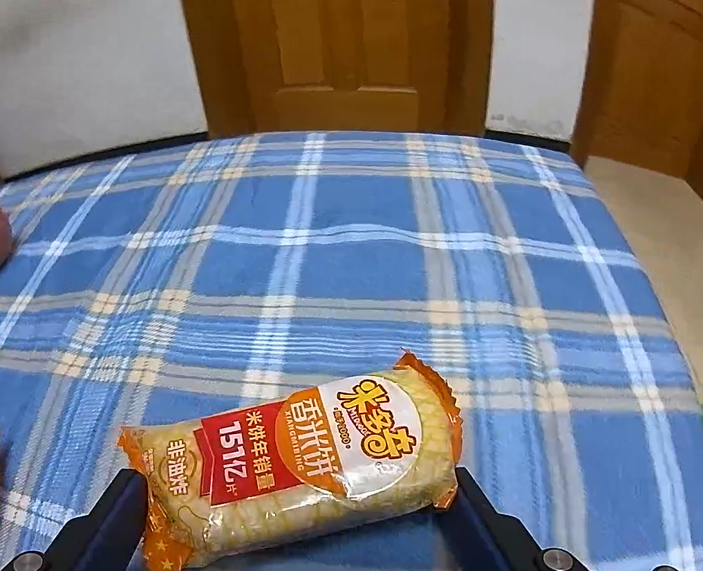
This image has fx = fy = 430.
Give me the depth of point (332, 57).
1.448 m.
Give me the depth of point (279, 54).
1.436 m.
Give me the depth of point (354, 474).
0.090 m.
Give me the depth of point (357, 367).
0.147 m.
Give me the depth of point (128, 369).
0.147 m.
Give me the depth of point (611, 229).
0.212 m.
